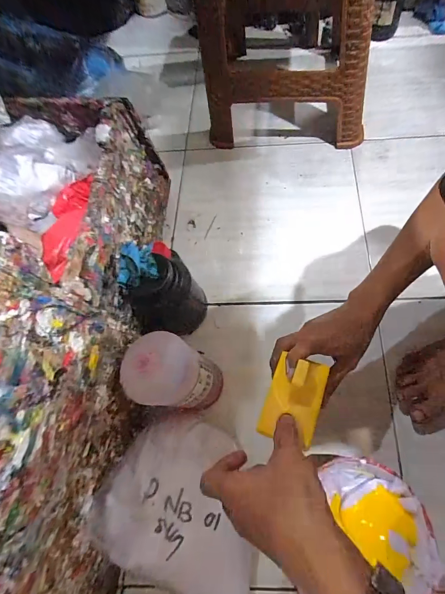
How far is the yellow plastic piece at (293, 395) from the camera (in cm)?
34.6
